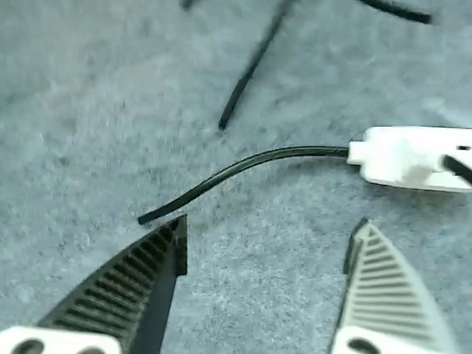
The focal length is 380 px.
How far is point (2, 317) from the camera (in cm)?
24.4
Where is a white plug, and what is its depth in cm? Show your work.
Location: (397, 156)
Endpoints: (409, 187), (412, 126)
Span in pixels = sqrt((412 - 409)^2 + (187 - 126)^2) = 61 px
Real span ≈ 2.9 cm
Depth = focal length * real span / span in pixels = 380 * 2.9 / 61 = 18.1 cm
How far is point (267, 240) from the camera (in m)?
0.213
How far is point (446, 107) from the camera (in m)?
0.194
